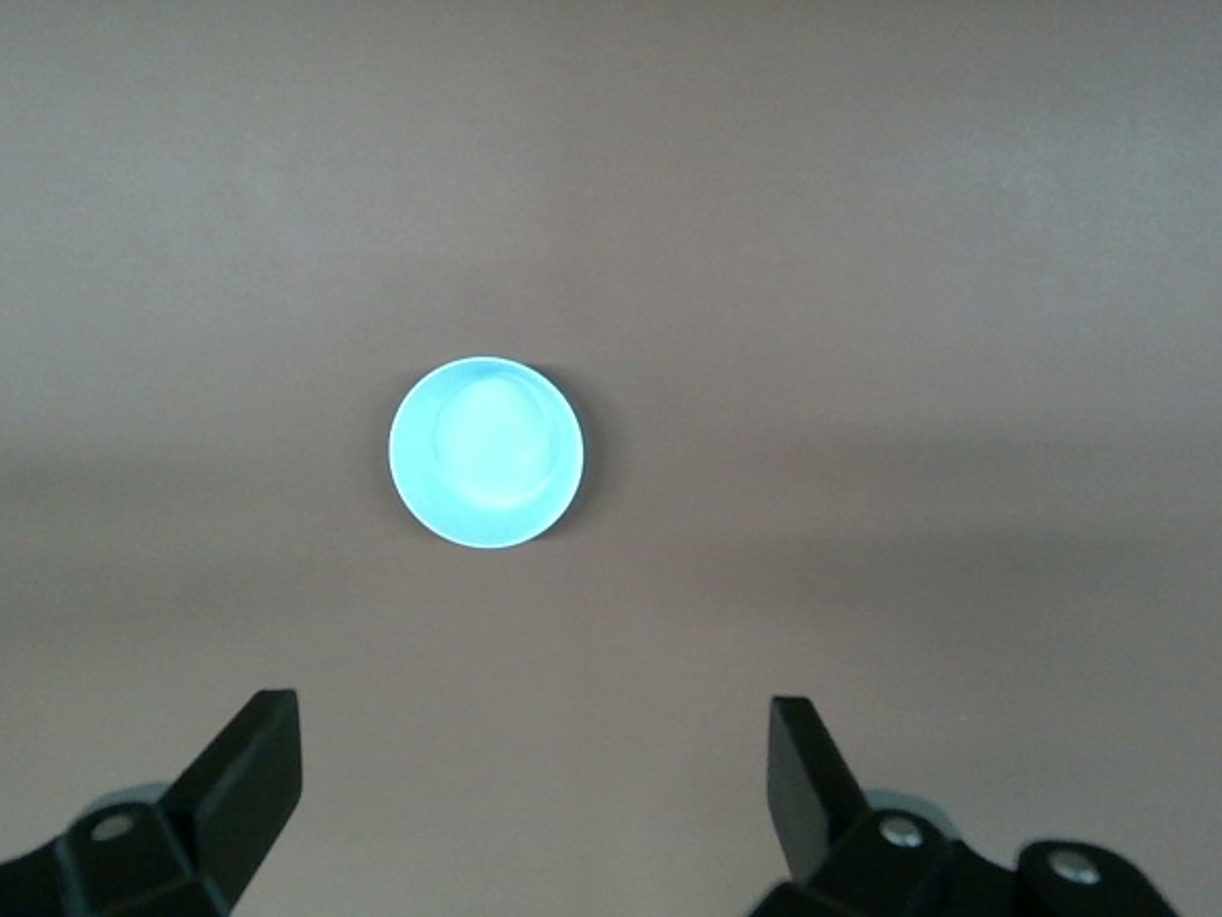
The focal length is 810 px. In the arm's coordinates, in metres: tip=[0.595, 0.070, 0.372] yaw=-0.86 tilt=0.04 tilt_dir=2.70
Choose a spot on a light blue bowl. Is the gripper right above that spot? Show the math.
Light blue bowl: at (486, 430)
Where the gripper would land: (592, 438)
Offset right in the picture ≈ -0.070 m
Offset up in the picture ≈ 0.006 m
Picture right, in the arm's axes = (cos(yaw), sin(yaw)) = (cos(-0.86), sin(-0.86)) = (0.652, -0.758)
Picture up, in the arm's axes = (-sin(yaw), cos(yaw)) = (0.758, 0.652)
Move = offset right × picture right + offset up × picture up = -0.070 × (0.652, -0.758) + 0.006 × (0.758, 0.652) = (-0.041, 0.057) m
Goal = tip + move = (0.595, 0.070) + (-0.041, 0.057) = (0.554, 0.127) m
Length of the move = √((-0.041)² + 0.057²) = 0.070 m
Lined up (within 0.02 m)? 0.070 ≥ 0.02, so no
